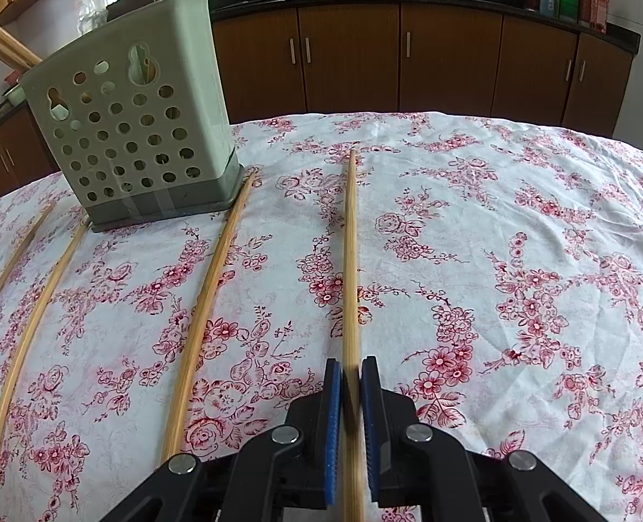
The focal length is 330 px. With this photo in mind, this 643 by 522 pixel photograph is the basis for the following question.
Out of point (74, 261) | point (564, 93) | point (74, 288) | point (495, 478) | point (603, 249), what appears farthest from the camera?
point (564, 93)

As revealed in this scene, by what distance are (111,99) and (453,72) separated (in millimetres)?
1334

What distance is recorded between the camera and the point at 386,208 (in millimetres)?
202

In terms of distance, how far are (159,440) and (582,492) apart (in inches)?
6.72

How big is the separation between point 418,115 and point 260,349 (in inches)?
10.87

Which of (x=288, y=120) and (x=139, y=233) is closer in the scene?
(x=139, y=233)

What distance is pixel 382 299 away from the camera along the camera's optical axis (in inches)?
5.98

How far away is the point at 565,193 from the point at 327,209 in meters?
0.185

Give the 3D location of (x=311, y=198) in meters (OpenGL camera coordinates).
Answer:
(-0.007, 0.041, -0.215)

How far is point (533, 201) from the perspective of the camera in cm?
20.0

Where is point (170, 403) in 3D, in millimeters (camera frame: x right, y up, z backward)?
(-65, -59, -123)

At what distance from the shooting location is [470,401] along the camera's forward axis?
0.112 m

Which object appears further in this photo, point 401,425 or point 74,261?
point 74,261

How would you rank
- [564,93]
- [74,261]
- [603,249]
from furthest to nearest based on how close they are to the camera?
[564,93], [74,261], [603,249]

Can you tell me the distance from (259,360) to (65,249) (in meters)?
0.209

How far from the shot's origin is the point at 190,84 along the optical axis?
0.156m

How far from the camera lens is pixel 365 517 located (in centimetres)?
8.7

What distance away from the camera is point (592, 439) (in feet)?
0.286

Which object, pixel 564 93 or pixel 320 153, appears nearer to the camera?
pixel 320 153

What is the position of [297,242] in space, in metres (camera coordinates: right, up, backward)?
(-0.014, 0.010, -0.186)

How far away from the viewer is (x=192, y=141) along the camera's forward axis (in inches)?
7.17

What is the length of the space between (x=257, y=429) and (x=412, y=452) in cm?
6.8

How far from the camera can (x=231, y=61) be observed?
3.707ft
